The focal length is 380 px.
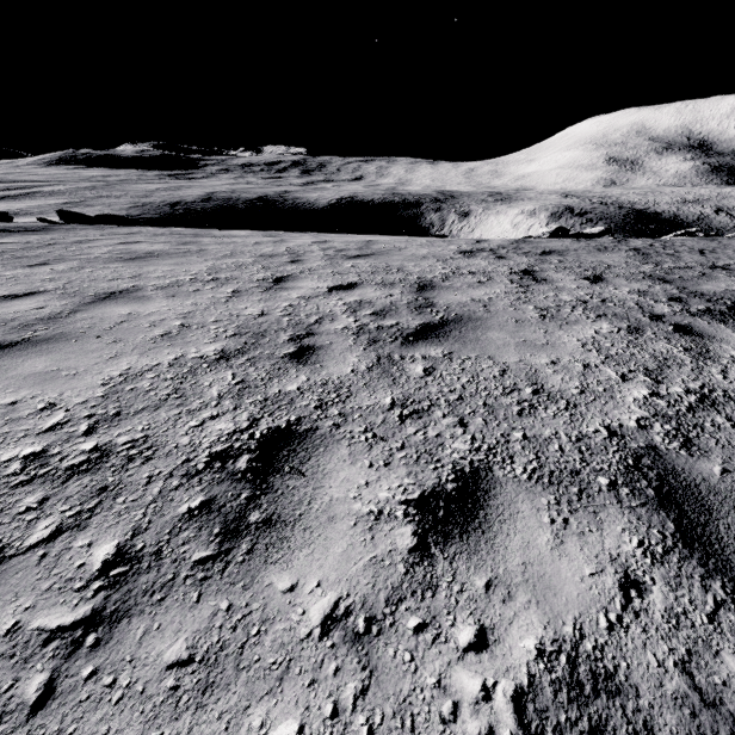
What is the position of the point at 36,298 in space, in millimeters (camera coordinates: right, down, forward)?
(-4041, -838, 4726)

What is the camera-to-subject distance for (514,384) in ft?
9.74

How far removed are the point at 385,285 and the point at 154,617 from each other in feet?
15.8

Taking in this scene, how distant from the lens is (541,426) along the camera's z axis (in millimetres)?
2476

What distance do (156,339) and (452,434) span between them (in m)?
2.92

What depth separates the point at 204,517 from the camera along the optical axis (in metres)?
1.79

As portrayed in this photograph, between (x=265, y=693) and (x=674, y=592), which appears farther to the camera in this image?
(x=674, y=592)

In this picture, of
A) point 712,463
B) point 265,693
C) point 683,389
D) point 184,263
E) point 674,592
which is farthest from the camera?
point 184,263

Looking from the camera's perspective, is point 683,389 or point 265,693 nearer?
point 265,693

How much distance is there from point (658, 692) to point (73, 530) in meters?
2.32

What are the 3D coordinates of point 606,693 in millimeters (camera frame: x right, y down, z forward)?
(759, 1034, 1190)

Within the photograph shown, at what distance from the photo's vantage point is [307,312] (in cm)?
445

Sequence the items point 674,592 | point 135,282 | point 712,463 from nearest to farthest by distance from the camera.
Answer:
1. point 674,592
2. point 712,463
3. point 135,282

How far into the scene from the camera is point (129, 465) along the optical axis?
2095mm

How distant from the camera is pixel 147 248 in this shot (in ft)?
25.6

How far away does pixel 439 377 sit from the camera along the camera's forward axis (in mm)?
3054

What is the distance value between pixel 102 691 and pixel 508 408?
2448 millimetres

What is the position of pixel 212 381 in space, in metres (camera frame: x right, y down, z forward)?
(-1.18, 0.11, 2.95)

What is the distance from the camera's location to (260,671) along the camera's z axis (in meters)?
1.24

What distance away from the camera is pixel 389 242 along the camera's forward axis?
362 inches

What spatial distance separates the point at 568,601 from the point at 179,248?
859 cm

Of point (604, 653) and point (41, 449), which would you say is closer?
point (604, 653)

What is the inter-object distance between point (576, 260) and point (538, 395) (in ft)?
19.8
